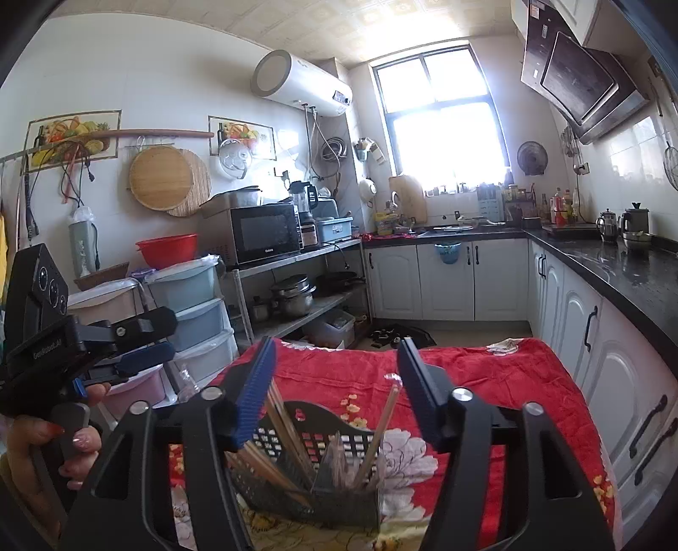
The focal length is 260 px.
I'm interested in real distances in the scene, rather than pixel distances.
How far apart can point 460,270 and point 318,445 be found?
170.4 cm

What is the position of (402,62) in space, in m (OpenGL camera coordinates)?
(0.706, 2.329, -2.008)

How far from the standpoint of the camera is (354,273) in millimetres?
2015

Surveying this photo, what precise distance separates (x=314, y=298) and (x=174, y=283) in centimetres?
103.2

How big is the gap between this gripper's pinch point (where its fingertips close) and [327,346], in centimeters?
154.1

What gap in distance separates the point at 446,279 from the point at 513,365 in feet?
4.649

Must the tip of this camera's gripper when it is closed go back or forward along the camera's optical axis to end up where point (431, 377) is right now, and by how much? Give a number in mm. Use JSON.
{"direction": "back", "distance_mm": 38}

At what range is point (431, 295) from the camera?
6.103ft

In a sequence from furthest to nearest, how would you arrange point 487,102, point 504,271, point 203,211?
point 487,102, point 504,271, point 203,211

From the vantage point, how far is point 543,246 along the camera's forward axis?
0.956 metres

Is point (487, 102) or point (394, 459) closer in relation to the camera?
point (394, 459)

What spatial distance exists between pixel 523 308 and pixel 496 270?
35.8cm

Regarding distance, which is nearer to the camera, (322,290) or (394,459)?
(394,459)

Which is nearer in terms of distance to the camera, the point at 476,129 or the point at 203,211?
the point at 203,211

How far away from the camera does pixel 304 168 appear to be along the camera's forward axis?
2.044 metres

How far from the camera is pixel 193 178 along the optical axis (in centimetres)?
120.5

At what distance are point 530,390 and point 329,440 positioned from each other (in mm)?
364

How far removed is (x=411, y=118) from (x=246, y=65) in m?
1.631

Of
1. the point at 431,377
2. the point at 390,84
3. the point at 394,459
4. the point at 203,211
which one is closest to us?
the point at 431,377

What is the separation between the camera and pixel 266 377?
9.7 cm

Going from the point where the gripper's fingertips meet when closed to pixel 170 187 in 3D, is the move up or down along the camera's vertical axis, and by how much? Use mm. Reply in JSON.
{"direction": "up", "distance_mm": 509}

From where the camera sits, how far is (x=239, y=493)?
0.222m

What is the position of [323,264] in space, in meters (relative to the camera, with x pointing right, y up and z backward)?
(-0.117, 0.127, -2.241)

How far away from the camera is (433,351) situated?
58.5 cm

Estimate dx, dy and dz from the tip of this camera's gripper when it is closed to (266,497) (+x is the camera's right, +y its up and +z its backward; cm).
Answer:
(-8.0, -21.1, -8.0)

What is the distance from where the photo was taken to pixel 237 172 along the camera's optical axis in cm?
144.3

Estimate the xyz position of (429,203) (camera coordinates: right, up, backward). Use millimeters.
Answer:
(862, 701, -2231)
